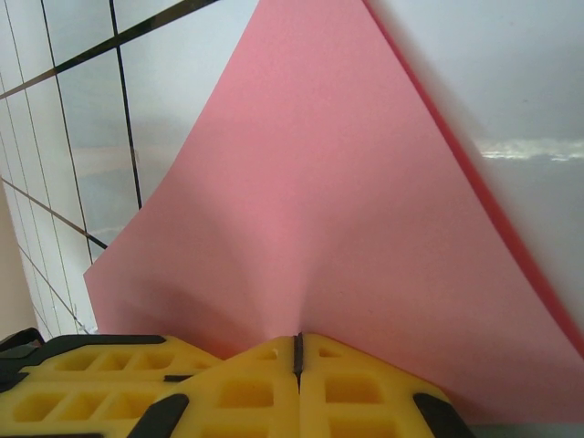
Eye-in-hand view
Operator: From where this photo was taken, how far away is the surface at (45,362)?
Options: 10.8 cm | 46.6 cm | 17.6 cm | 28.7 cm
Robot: 10.8 cm
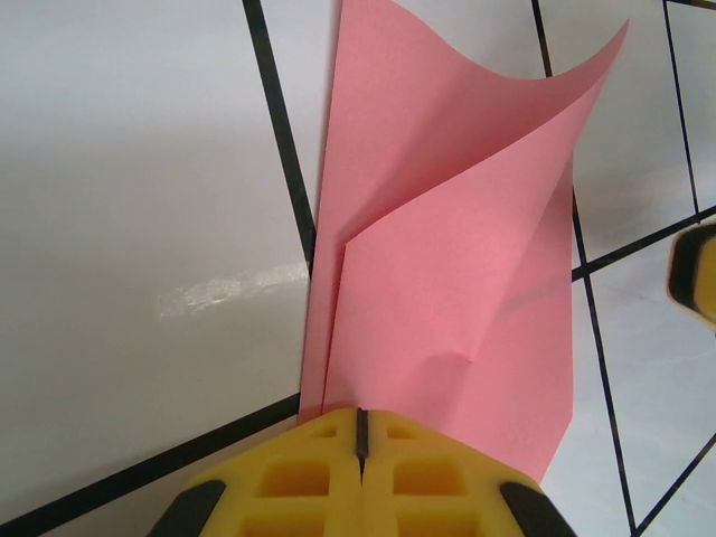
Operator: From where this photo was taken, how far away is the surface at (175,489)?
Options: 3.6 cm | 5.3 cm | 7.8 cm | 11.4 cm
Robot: 7.8 cm
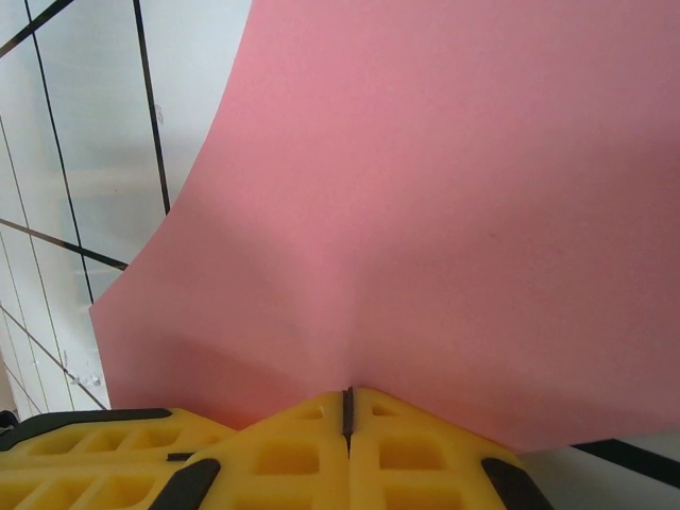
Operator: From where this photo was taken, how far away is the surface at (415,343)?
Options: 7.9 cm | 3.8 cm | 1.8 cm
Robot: 7.9 cm
